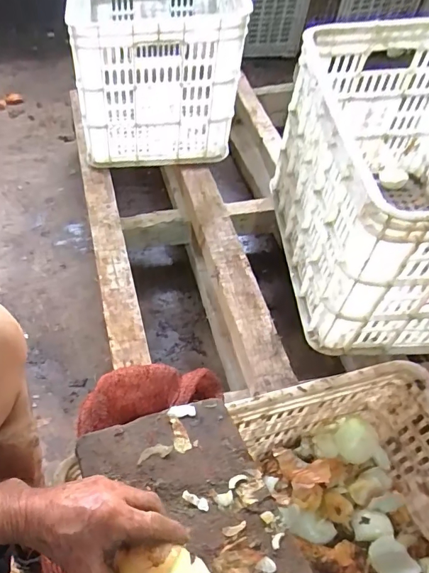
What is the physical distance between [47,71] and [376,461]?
5.876ft

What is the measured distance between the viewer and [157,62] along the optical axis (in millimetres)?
1012

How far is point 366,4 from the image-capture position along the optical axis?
1920 millimetres

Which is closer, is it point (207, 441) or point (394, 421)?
point (207, 441)

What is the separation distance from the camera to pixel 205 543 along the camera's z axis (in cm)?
40.8

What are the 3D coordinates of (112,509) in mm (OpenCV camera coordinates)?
(-85, 192, 322)

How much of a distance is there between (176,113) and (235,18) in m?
0.20

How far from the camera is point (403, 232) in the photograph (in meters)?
0.61

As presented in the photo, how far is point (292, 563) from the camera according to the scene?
40.8cm

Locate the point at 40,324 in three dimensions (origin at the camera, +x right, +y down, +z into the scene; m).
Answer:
(-0.407, 0.093, 0.944)

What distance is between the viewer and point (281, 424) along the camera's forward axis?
63.4 centimetres

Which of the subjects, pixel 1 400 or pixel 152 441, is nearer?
pixel 1 400

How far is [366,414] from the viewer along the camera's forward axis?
70.1cm

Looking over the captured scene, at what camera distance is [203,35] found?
3.175 ft

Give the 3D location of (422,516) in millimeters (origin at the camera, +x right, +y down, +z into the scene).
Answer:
(298, 339, 621)

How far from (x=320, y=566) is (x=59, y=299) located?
77.5 centimetres

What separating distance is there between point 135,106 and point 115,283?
0.43m

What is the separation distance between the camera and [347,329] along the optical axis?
0.75m

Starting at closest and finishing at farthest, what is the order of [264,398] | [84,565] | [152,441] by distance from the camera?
[84,565] < [152,441] < [264,398]

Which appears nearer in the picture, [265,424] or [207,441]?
[207,441]

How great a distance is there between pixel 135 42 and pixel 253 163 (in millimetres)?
577

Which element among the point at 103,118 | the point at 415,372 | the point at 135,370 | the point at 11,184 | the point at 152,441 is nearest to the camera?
the point at 152,441

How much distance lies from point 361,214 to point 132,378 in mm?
393
